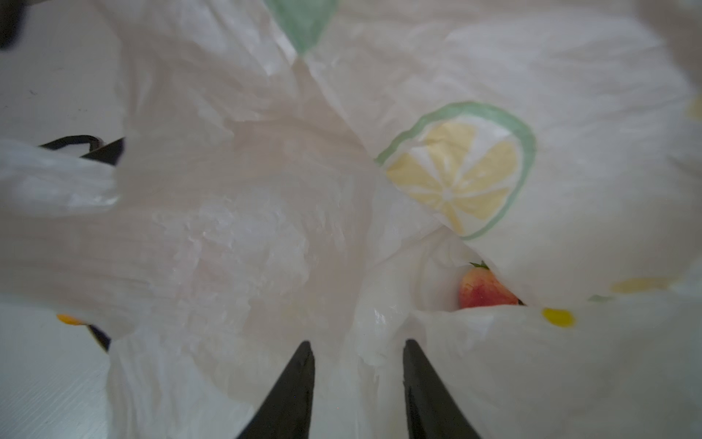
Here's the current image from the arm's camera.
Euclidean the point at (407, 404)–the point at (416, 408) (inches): 0.8
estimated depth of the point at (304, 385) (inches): 3.0
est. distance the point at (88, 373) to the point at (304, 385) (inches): 9.6
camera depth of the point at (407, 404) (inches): 3.6
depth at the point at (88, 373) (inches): 7.8
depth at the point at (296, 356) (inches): 3.2
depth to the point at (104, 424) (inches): 7.3
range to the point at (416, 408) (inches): 2.9
